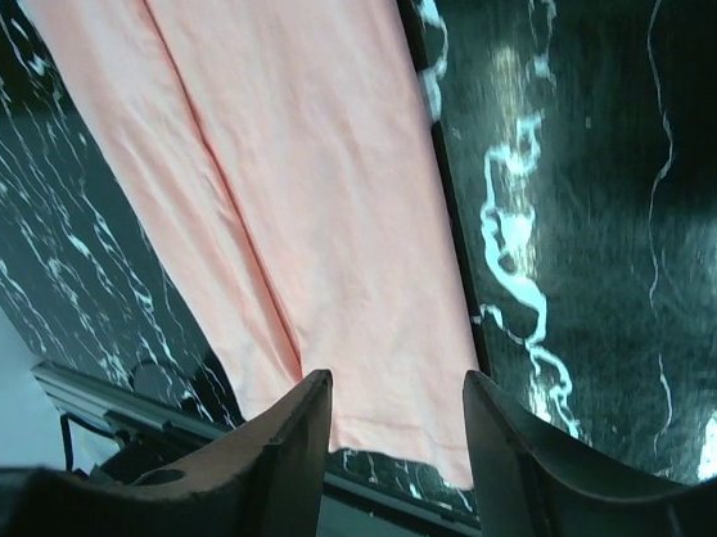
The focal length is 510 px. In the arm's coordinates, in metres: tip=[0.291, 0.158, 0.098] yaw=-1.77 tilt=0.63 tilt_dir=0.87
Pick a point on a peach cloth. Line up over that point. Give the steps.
Peach cloth: at (258, 129)
Where the gripper would land: (510, 262)
Offset right in the image: about -0.129 m
Offset up in the image: about 0.040 m
Image right, in the arm's axes = (cos(yaw), sin(yaw)) = (cos(-1.77), sin(-1.77)) = (-0.198, -0.980)
Image up, in the arm's axes = (-sin(yaw), cos(yaw)) = (0.980, -0.198)
Move = offset right * image right + offset up * image up = -0.129 * (-0.198, -0.980) + 0.040 * (0.980, -0.198) = (0.065, 0.119) m
Target = tip + move = (0.291, 0.158) + (0.065, 0.119) = (0.356, 0.277) m
Length of the move = sqrt(0.065^2 + 0.119^2) = 0.136 m
Lined up before moving (within 0.02 m)? 0.136 >= 0.02, so no
